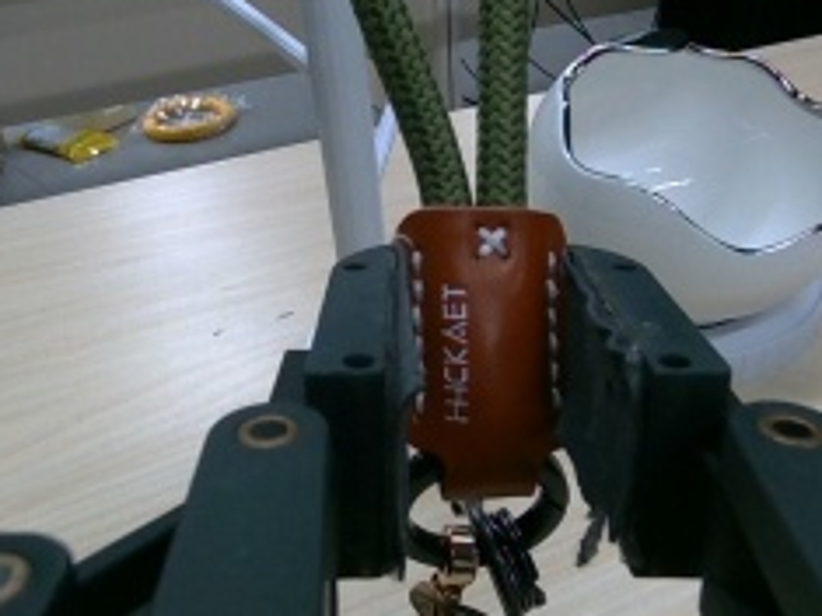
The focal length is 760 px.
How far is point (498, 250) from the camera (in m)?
0.091
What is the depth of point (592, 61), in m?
0.318
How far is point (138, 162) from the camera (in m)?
2.017
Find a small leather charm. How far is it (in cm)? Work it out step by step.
Pixel: (487, 250)
Endpoints: (482, 208), (482, 498)
Size in pixels = 498 - 208 = 290 px
Actual size: about 3.6 cm
Depth = focal length * actual size / size in pixels = 760 * 3.6 / 290 = 9.4 cm
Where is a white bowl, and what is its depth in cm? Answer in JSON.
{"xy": [694, 162], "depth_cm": 36.8}
